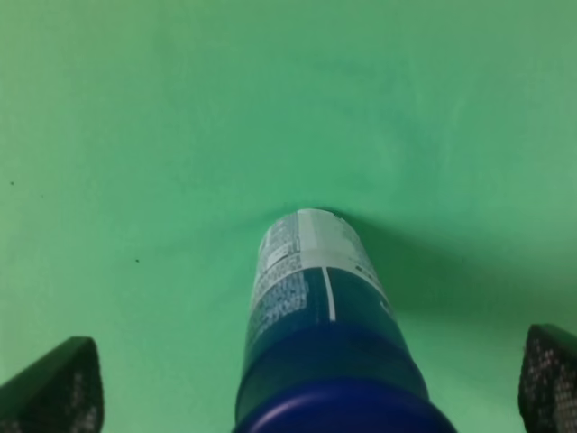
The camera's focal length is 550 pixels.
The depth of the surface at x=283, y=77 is 10.6 in.
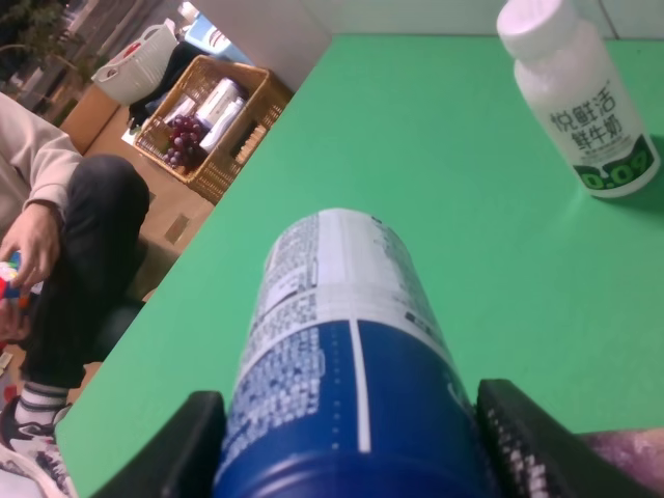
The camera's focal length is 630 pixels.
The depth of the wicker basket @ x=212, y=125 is 56.7 in.
